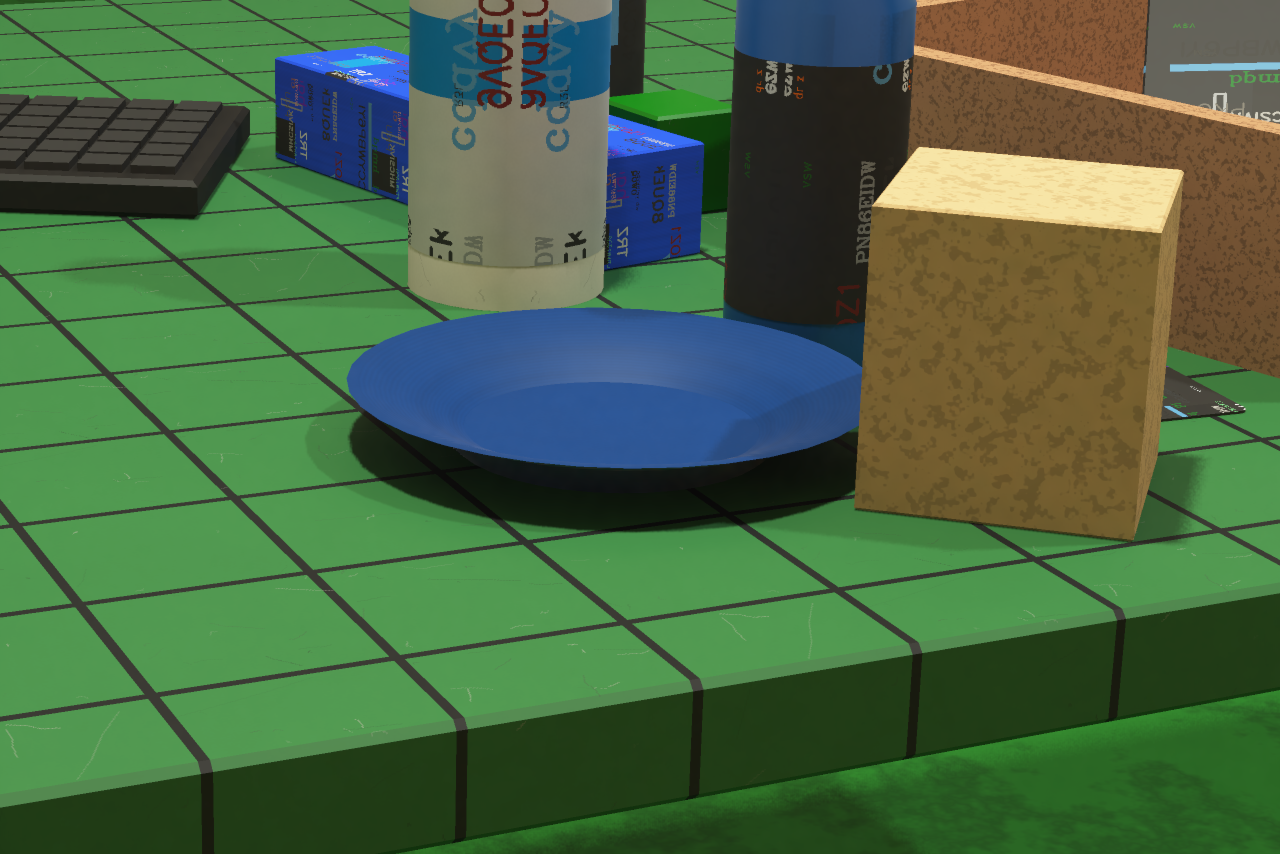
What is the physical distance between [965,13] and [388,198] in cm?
22.5

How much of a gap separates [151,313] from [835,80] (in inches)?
9.13

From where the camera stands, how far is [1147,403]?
754 millimetres

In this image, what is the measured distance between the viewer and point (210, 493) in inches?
30.42

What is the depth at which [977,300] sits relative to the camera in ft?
2.46

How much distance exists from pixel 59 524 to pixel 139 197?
31.4 centimetres

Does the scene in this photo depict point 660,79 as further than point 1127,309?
Yes

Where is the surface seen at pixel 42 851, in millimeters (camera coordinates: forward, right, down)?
(603, -123, 87)

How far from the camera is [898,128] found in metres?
0.88

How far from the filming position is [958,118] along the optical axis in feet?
3.21

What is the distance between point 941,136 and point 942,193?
0.23m

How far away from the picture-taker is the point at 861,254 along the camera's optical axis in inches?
34.85

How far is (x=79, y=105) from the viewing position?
44.78 inches

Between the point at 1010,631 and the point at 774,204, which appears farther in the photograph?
the point at 774,204

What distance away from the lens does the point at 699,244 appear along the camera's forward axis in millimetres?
1019

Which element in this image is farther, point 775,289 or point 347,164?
point 347,164

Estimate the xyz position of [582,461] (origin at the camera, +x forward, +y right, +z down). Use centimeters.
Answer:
(79.4, -1.6, 0.9)
